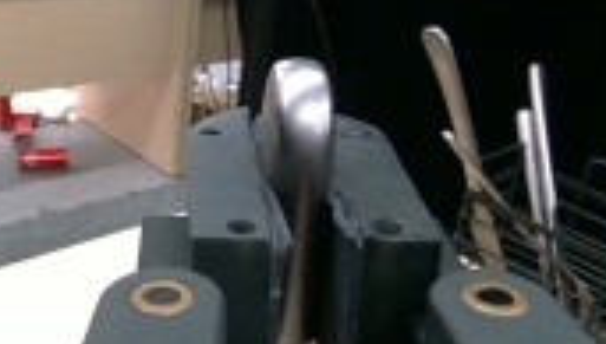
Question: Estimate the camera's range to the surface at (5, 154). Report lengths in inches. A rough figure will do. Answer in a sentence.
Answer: Seen from the camera, the surface at (5, 154) lies at a depth of 87 in.

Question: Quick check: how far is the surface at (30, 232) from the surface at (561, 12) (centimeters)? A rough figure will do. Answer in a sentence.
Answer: The direct distance between the surface at (30, 232) and the surface at (561, 12) works out to 129 cm.

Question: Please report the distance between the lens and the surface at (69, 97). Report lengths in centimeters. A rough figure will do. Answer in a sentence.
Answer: In camera coordinates, the surface at (69, 97) has a depth of 258 cm.

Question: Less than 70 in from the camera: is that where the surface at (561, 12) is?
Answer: yes

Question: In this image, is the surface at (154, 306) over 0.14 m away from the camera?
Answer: no

